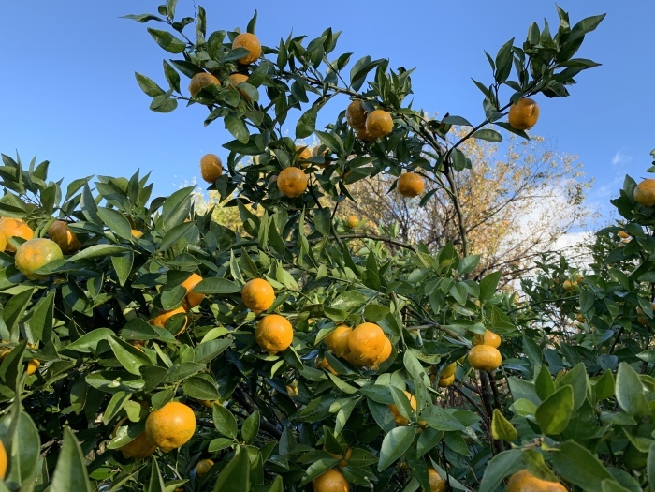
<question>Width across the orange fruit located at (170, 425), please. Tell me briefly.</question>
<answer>Best guess: 0.066 meters.</answer>
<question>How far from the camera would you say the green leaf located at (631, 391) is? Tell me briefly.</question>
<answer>Looks like 0.671 meters.</answer>
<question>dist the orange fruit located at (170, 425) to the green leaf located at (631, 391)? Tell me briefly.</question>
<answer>About 0.541 meters.</answer>
